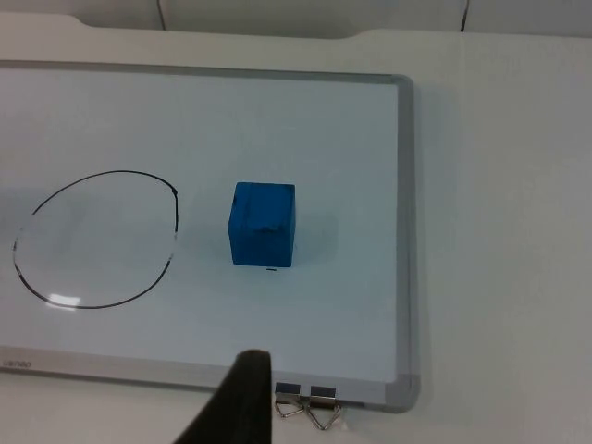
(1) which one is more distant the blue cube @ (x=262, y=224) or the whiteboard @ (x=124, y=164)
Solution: The whiteboard
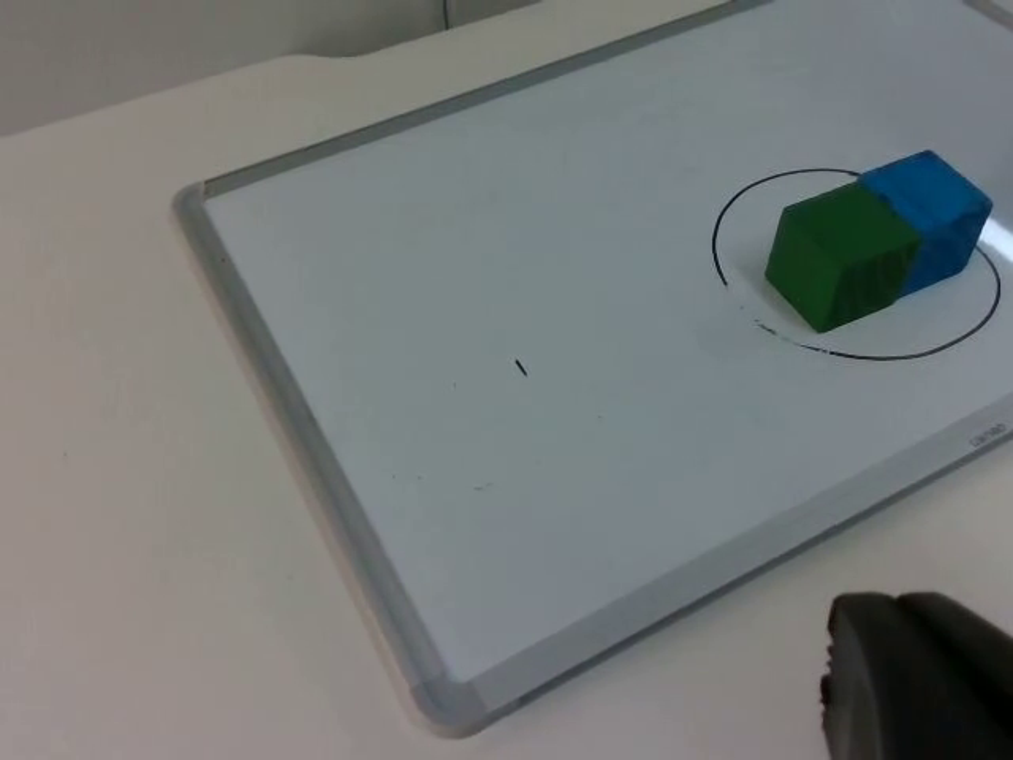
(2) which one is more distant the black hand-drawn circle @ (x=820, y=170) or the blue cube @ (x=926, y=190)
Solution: The black hand-drawn circle
